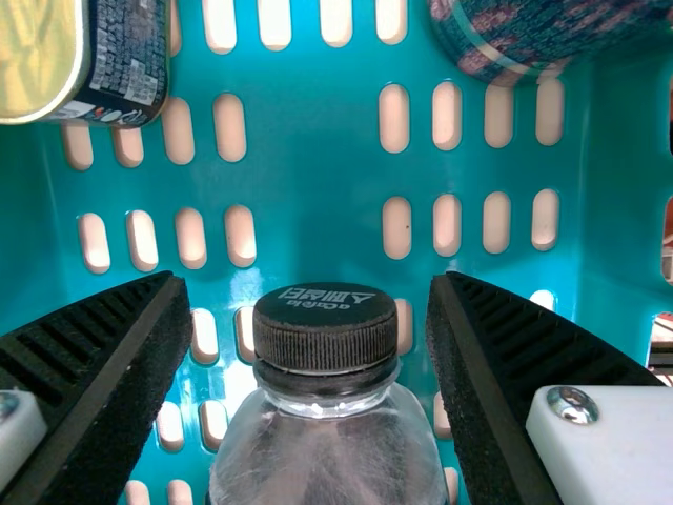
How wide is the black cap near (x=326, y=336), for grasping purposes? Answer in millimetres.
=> About 37 mm.
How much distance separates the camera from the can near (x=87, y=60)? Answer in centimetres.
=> About 9.0 cm.
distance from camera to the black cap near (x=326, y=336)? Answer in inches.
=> About 3.7 in.
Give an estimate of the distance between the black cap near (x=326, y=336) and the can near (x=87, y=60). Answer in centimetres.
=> About 8.2 cm.
